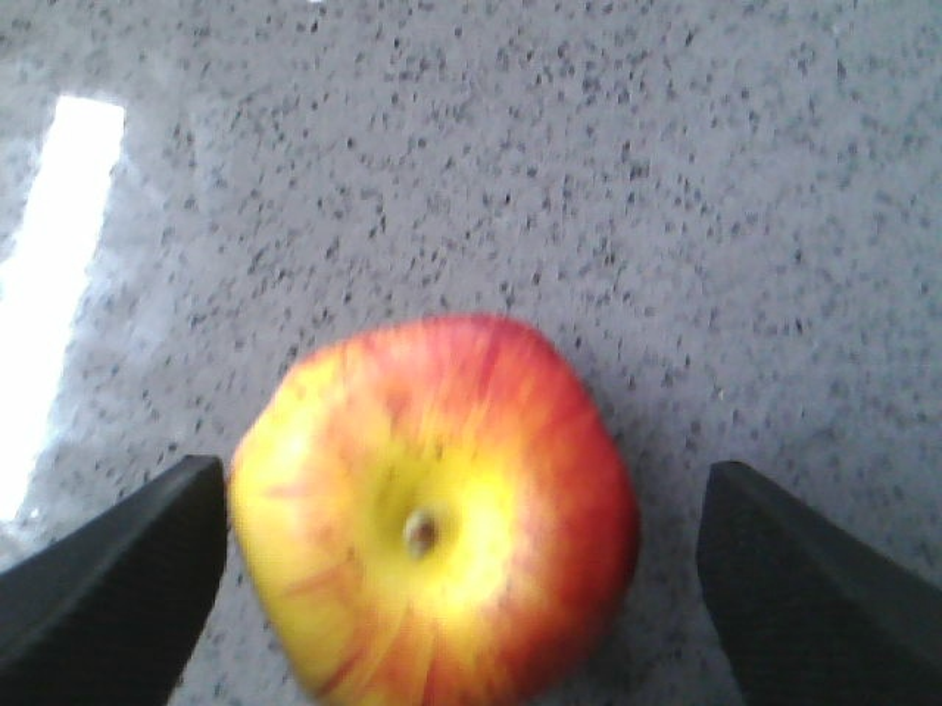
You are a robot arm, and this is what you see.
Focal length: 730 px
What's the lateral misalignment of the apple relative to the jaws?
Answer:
0.6 cm to the left
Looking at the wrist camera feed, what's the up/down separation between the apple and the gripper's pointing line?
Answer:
0.1 cm up
